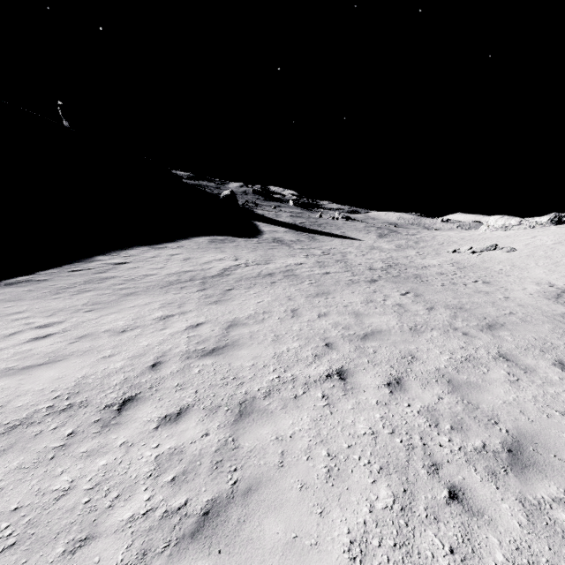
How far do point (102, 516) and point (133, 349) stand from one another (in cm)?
452

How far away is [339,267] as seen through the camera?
18750mm

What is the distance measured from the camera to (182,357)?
6828 millimetres

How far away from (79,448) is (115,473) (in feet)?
2.88

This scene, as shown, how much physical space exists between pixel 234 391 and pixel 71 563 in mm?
2989

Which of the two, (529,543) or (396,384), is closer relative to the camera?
(529,543)

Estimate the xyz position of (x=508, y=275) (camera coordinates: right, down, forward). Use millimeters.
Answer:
(14704, -430, 18344)

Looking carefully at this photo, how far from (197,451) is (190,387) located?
1663mm

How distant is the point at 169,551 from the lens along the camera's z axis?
284 centimetres

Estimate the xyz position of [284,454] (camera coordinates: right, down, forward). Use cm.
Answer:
(3, 243, 400)

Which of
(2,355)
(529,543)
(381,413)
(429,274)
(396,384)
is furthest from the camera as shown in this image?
(429,274)

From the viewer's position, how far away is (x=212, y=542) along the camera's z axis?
115 inches

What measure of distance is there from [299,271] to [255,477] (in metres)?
13.5

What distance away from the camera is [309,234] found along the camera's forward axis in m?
43.3

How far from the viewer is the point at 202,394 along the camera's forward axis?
212 inches

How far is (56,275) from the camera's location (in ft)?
46.1

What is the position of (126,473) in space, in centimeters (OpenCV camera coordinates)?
(-208, 255, 377)

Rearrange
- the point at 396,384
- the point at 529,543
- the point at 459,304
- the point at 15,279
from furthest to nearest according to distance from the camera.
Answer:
the point at 15,279 > the point at 459,304 > the point at 396,384 > the point at 529,543

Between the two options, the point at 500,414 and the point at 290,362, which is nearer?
the point at 500,414

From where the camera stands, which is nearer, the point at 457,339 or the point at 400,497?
the point at 400,497

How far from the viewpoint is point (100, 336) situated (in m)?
8.01

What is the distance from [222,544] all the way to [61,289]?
44.1ft

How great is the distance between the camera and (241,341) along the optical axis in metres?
7.60
